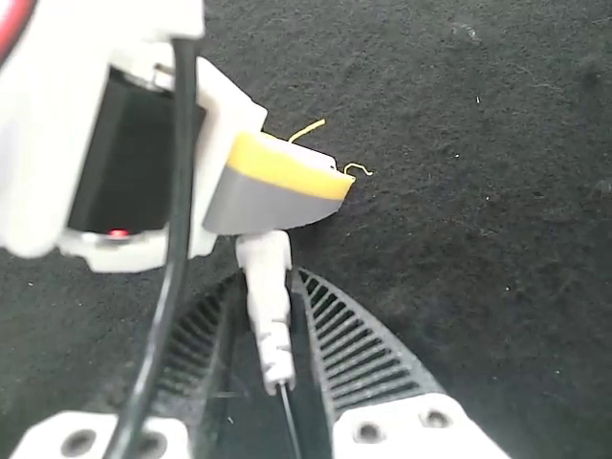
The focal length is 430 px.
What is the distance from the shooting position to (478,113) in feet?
0.784

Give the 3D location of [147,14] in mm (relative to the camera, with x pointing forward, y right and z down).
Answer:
(75, -26, -36)

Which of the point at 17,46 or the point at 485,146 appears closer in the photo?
the point at 17,46

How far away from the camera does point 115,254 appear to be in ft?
0.311

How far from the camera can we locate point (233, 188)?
0.100 meters

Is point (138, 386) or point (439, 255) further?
point (439, 255)

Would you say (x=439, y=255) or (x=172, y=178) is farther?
(x=439, y=255)

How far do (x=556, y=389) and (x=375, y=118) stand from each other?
0.511 feet

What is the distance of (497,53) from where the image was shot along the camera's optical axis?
25.8 centimetres

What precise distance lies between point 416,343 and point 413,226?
0.056 metres

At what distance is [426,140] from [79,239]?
0.622ft

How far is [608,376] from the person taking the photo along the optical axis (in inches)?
6.77

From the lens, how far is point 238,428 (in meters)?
0.175

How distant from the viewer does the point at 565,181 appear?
0.214 metres

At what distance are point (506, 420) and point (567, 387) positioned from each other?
0.028 m

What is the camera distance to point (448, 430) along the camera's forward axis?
7.6 centimetres

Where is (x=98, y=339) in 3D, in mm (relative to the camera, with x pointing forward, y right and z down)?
(199, -92, 54)

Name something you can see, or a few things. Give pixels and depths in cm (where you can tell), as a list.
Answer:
- thin black lead [289,422]
- small white plastic plug [266,288]: 12.1 cm
